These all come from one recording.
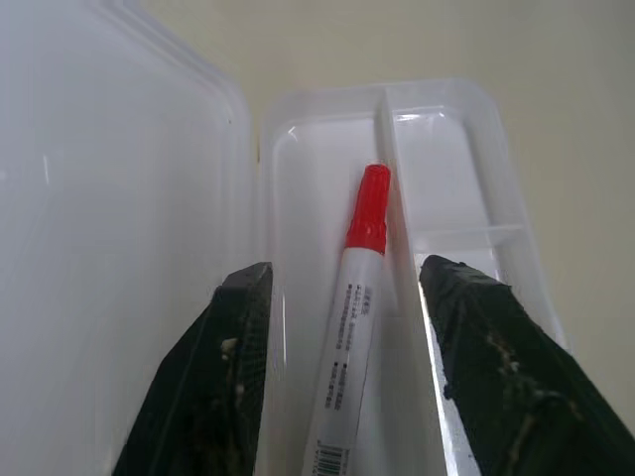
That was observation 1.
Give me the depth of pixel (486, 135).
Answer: Its depth is about 16.8 centimetres.
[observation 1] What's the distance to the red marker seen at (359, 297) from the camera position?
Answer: Roughly 13.7 centimetres.
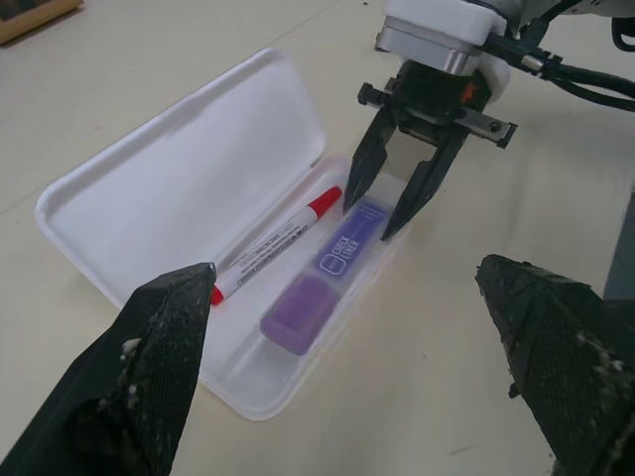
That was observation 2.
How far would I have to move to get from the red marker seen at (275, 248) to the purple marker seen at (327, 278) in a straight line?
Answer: ~5.6 centimetres
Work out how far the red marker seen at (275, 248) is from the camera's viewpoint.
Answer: I'd estimate 28.0 centimetres.
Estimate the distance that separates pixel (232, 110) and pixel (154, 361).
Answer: Somewhere around 23.4 centimetres.
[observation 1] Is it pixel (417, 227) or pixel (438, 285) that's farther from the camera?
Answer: Pixel (417, 227) is farther.
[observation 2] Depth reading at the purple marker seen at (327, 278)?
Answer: About 24.2 centimetres.
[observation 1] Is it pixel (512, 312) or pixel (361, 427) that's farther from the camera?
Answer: I'd go with pixel (361, 427).
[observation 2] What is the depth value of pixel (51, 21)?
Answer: 52.6 centimetres from the camera.
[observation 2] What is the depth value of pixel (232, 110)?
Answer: Approximately 26.9 centimetres.
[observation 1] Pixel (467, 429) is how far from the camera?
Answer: Somewhere near 7.9 centimetres.
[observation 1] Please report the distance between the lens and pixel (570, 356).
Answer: Pixel (570, 356) sits about 6.2 centimetres away.
